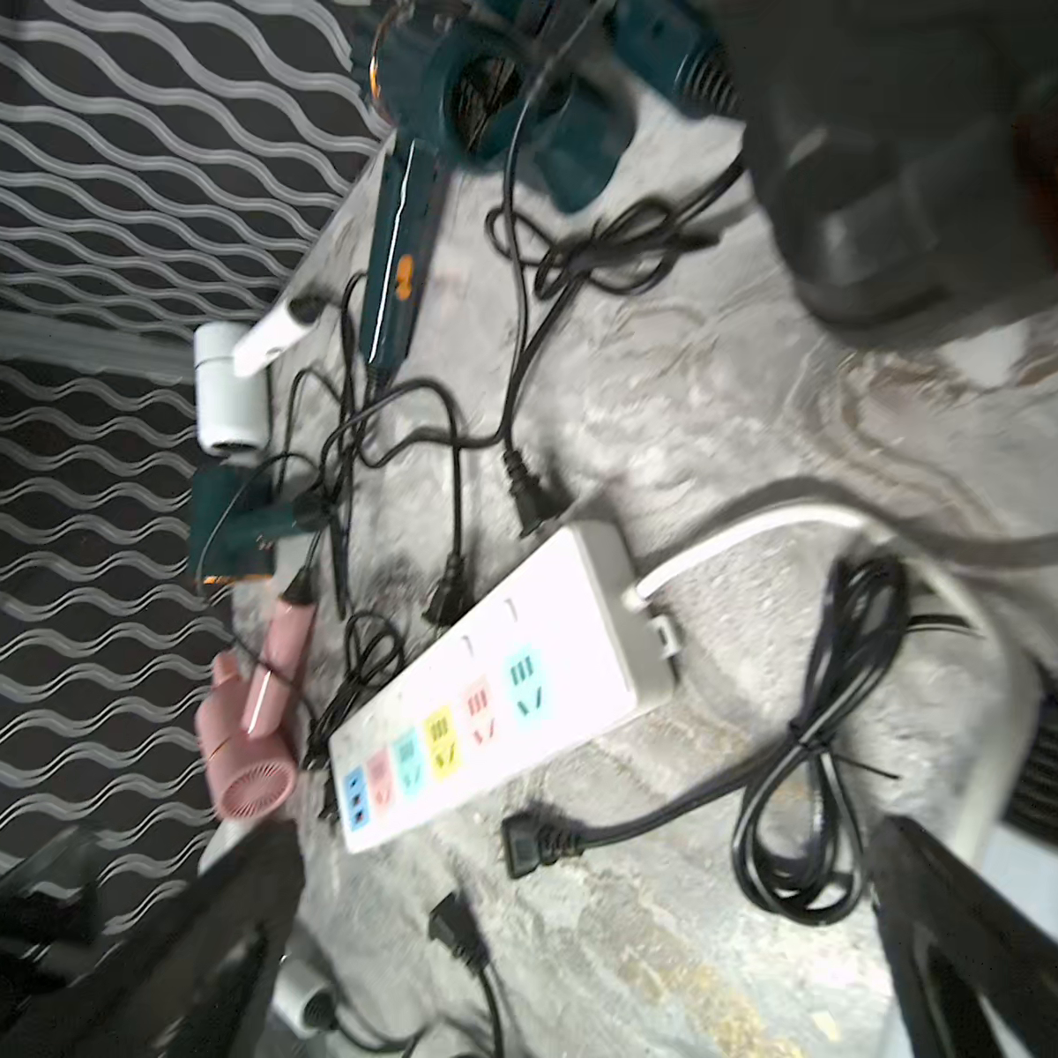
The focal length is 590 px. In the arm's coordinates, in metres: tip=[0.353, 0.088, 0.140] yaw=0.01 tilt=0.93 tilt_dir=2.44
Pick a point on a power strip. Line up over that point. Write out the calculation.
Power strip: pixel (548, 666)
Spot straight below the gripper: (889, 718)
Gap right in the picture: about -0.132 m
Gap up in the picture: about 0.003 m
Picture right, in the arm's axes = (cos(yaw), sin(yaw)) = (cos(0.01), sin(0.01)) = (1.000, 0.010)
Picture up, in the arm's axes = (-sin(yaw), cos(yaw)) = (-0.010, 1.000)
Move = gap right * picture right + gap up * picture up = -0.132 * (1.000, 0.010) + 0.003 * (-0.010, 1.000) = (-0.132, 0.002) m
New position = tip + move = (0.353, 0.088) + (-0.132, 0.002) = (0.221, 0.090) m
Length of the move = sqrt((-0.132)^2 + 0.002^2) = 0.132 m
Already lined up (within 0.02 m)? 0.132 >= 0.02, so no
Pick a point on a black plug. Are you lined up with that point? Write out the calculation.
Black plug: pixel (449, 604)
Spot straight below the gripper: (889, 718)
Gap right in the picture: about -0.236 m
Gap up in the picture: about 0.024 m
Picture right, in the arm's axes = (cos(yaw), sin(yaw)) = (cos(0.01), sin(0.01)) = (1.000, 0.010)
Picture up, in the arm's axes = (-sin(yaw), cos(yaw)) = (-0.010, 1.000)
Move = gap right * picture right + gap up * picture up = -0.236 * (1.000, 0.010) + 0.024 * (-0.010, 1.000) = (-0.236, 0.022) m
New position = tip + move = (0.353, 0.088) + (-0.236, 0.022) = (0.117, 0.110) m
Length of the move = sqrt((-0.236)^2 + 0.022^2) = 0.237 m
Lined up (within 0.02 m)? 0.237 >= 0.02, so no
